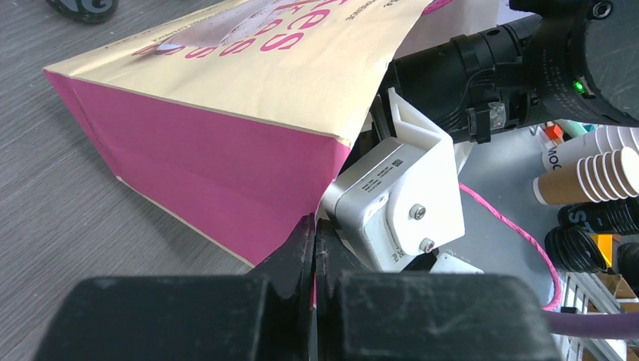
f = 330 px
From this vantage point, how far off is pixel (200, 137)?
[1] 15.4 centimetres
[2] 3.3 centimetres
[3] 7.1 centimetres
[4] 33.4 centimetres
1
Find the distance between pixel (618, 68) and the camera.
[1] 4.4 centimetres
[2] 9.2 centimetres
2
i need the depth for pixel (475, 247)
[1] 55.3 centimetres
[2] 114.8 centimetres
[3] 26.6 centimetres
1
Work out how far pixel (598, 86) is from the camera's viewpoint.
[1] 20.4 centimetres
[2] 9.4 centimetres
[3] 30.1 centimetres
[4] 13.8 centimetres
2
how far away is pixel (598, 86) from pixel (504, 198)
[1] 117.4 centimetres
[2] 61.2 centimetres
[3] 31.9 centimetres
2
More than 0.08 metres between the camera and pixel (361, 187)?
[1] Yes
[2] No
1
